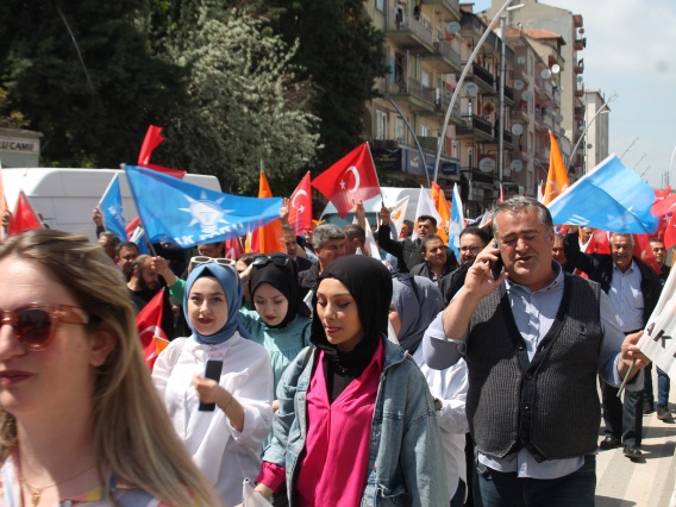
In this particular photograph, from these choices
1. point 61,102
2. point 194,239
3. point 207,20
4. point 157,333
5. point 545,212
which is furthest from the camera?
point 207,20

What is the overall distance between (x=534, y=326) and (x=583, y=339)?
0.66ft

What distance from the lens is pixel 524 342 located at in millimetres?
3641

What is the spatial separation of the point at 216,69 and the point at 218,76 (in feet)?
0.67

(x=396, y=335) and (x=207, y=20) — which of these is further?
(x=207, y=20)

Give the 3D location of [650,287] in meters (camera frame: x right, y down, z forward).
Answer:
(2.81, 0.31, 8.16)

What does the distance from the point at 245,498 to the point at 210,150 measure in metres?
22.8

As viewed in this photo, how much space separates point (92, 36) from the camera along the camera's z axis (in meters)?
20.7

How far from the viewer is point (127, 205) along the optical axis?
529 inches

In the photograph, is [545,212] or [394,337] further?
[394,337]

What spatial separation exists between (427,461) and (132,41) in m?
19.8

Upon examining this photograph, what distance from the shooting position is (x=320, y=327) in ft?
11.3

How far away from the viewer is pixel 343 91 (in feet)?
107

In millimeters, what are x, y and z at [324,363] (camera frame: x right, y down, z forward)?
(-52, 416, 3422)

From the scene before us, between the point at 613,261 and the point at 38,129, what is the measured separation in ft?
50.6

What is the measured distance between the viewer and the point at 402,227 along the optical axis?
16.1 meters

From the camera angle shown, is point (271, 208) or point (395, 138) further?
point (395, 138)

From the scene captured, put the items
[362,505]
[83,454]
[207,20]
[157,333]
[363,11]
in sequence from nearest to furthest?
[83,454]
[362,505]
[157,333]
[207,20]
[363,11]

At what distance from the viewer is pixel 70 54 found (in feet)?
67.3

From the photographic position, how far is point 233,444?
3.79 meters

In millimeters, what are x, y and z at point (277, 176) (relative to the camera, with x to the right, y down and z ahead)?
(-1884, -2406, 28349)

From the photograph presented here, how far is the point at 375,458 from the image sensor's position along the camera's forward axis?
3.14 metres

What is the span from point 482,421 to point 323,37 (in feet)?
94.1
